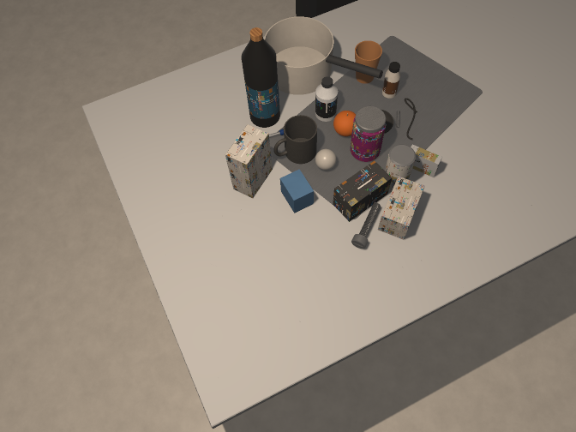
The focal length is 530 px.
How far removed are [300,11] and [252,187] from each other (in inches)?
61.46

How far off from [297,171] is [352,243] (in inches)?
9.04

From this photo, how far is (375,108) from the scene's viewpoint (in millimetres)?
1348

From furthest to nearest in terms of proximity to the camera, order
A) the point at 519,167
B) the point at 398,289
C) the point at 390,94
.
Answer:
1. the point at 390,94
2. the point at 519,167
3. the point at 398,289

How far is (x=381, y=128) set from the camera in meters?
1.32

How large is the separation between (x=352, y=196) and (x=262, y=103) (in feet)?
1.18

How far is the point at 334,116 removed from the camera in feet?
4.96

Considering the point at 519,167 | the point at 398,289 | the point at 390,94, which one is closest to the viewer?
the point at 398,289

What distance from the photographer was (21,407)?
1853 millimetres

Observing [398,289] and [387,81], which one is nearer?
[398,289]

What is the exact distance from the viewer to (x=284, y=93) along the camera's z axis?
156.6 centimetres

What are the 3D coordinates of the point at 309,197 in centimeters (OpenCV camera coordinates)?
(5.6, -4.7, 134.7)

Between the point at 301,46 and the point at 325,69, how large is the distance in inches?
7.19

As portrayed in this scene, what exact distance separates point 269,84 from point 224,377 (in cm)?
72.9

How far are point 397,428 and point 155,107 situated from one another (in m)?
1.30

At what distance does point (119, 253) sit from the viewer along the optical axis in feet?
6.96

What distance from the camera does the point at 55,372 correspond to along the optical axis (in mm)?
1906

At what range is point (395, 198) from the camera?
1.30 meters

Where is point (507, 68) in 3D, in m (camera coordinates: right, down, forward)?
(0.660, -0.444, 1.586)

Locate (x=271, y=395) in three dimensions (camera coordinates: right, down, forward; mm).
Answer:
(-37, 396, 1166)

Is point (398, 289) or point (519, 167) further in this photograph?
point (519, 167)

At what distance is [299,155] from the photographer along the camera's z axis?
141.1cm
